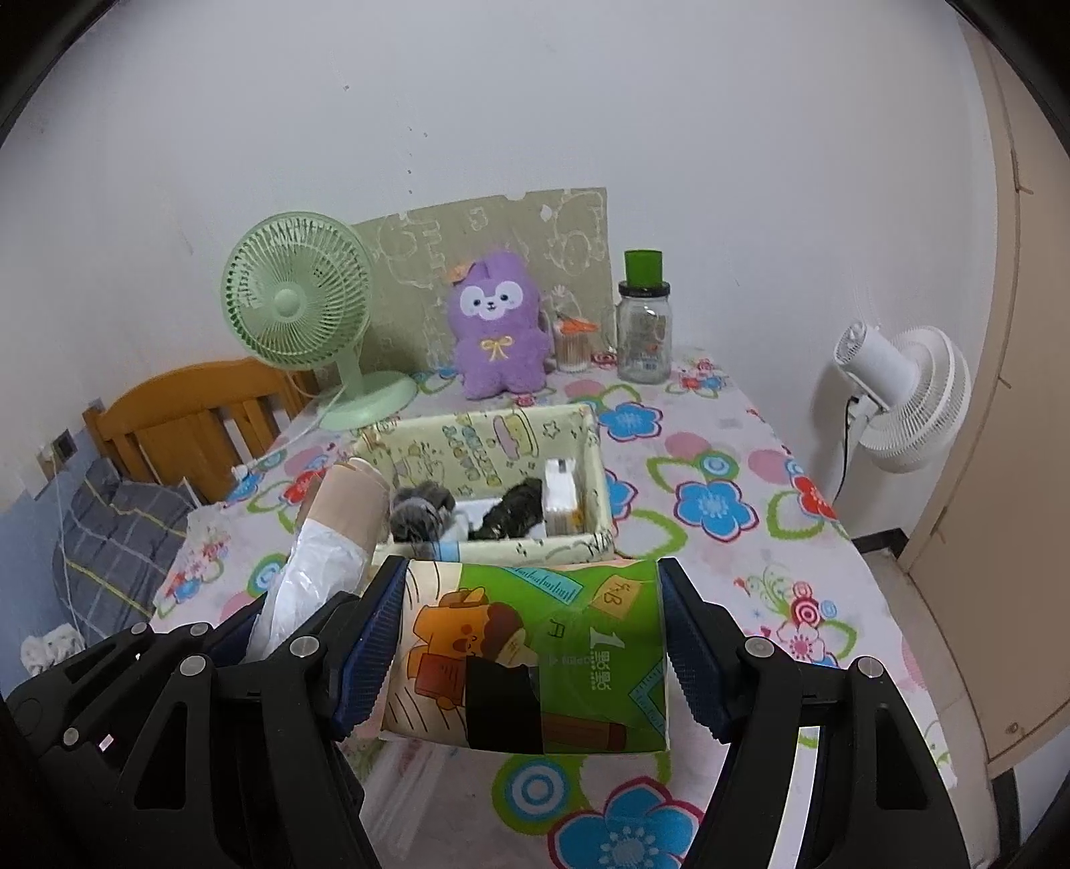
- Compared with the box at pixel (481, 454), is the purple plush farther from the camera or closer to it?
= farther
- From the viewpoint of the camera, is the purple plush to the right or left of the green fan?
= right
- width of the purple plush more than 6cm?
= yep
- To bring the green fan to the box at pixel (481, 454), should the robot move it toward the left or the right side of the image?
= right
- If the robot picked up the box at pixel (481, 454) and carried it over to the green fan, would it move up or down in the image?
= up
- Where is the purple plush vertically in the frame compared to the box at pixel (481, 454), up or down?
= up
